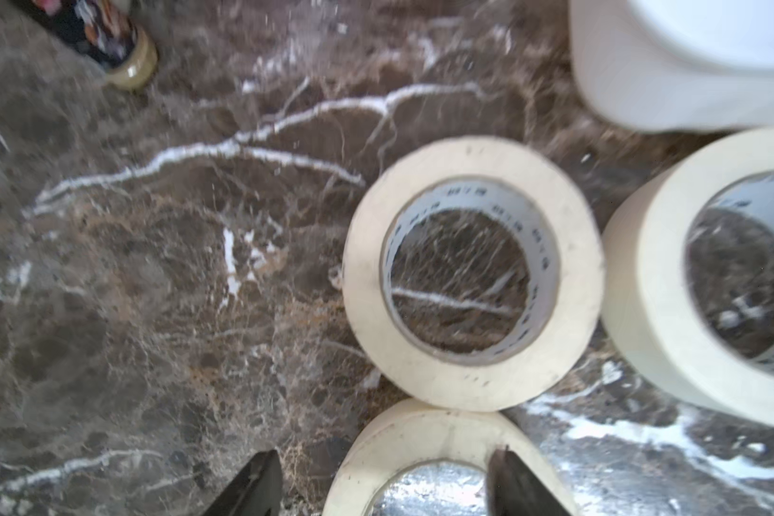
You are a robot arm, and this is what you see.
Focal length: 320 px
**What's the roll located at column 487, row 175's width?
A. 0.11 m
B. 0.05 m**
A

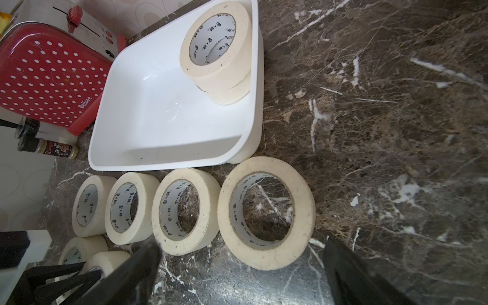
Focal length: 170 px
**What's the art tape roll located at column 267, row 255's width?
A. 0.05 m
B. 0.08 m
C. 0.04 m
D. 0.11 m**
D

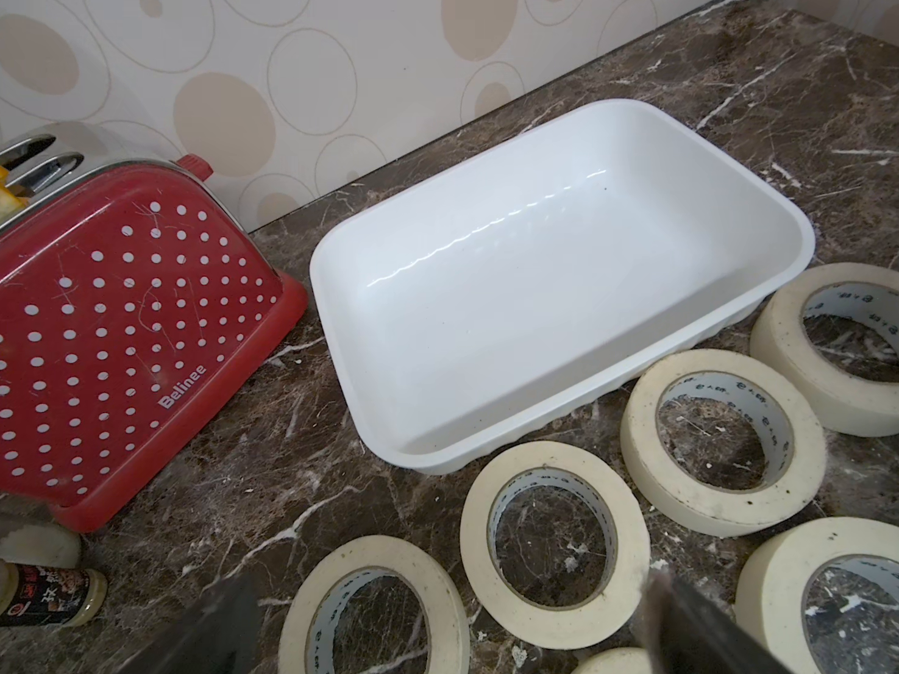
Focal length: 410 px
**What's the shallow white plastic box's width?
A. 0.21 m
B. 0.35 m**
B

